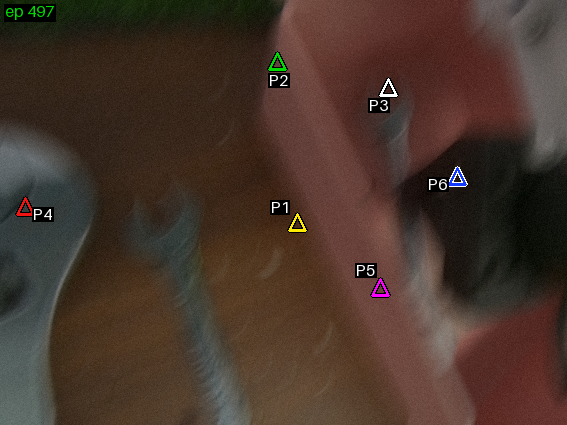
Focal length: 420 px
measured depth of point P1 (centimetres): 24.1
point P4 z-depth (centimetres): 20.1
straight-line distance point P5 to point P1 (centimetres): 7.5
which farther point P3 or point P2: point P3
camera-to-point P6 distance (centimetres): 15.5
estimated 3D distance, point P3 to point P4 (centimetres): 19.3
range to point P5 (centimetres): 17.7
